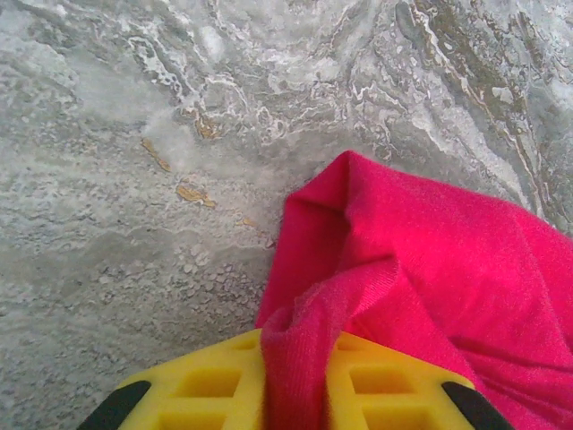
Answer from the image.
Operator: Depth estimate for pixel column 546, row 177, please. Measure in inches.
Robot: 7.2 in.
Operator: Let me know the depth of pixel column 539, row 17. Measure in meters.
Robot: 0.187 m.
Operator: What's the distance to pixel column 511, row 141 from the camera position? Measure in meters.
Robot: 0.169 m.
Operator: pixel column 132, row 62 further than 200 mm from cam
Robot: No.
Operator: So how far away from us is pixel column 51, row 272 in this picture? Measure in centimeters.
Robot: 8.1 cm.
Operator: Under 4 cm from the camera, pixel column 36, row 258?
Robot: No.
